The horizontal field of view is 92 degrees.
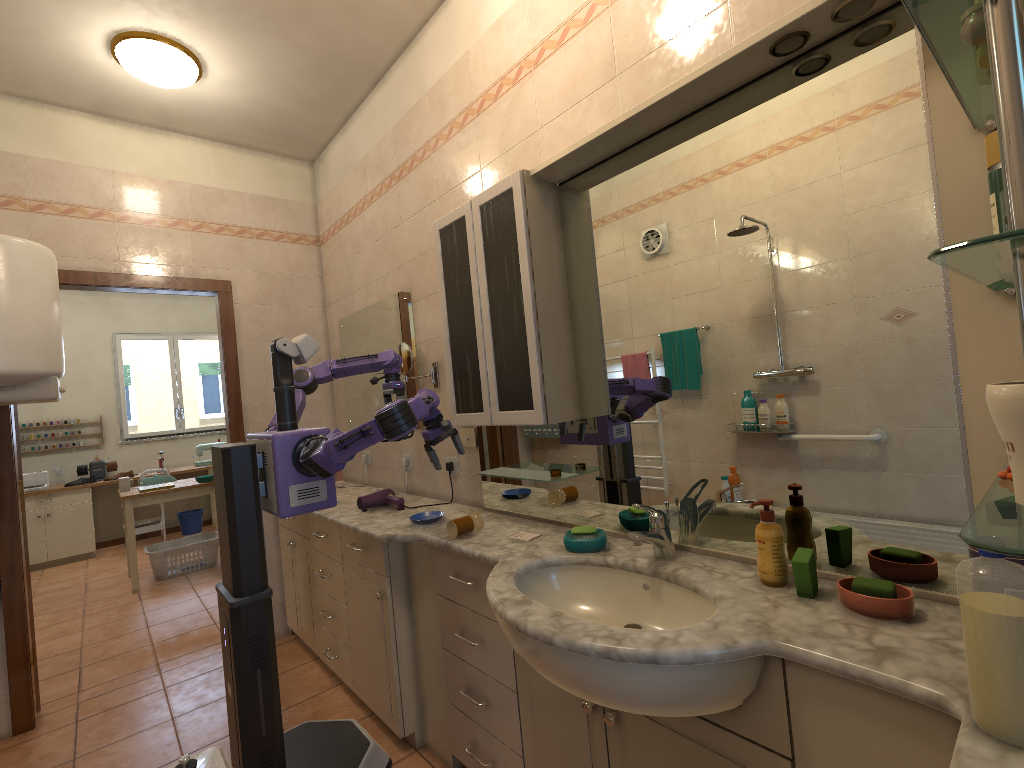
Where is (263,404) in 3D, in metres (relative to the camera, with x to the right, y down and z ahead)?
(-1.517, 0.125, 3.014)

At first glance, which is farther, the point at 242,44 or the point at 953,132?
the point at 242,44

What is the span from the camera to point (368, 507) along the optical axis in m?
2.242

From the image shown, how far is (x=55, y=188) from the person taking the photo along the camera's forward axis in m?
2.474

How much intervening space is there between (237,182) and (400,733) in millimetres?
3068

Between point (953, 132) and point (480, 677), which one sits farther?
point (480, 677)

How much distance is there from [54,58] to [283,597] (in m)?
2.929

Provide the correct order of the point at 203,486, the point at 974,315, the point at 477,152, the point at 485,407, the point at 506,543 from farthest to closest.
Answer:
the point at 203,486
the point at 477,152
the point at 485,407
the point at 506,543
the point at 974,315

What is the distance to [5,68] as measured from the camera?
2.216 meters

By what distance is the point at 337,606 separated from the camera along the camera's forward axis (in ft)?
7.529

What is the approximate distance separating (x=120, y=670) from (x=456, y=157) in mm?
3281

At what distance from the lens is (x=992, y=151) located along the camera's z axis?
774 millimetres

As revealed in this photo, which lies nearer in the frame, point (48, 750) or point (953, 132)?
point (953, 132)

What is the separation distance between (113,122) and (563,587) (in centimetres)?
326.7

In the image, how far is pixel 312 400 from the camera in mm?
3204

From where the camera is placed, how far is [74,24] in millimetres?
2014

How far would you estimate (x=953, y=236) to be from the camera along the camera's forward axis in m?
0.893

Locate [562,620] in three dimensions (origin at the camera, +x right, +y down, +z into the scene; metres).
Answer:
(0.104, 0.485, 1.012)

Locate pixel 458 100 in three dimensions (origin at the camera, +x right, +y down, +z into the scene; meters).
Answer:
(-0.221, -1.173, 2.042)

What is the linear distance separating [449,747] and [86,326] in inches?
255.89

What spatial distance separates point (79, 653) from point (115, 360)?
4079 millimetres

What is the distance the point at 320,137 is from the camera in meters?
3.019

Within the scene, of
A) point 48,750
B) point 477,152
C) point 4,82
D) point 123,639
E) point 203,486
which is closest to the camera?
point 477,152
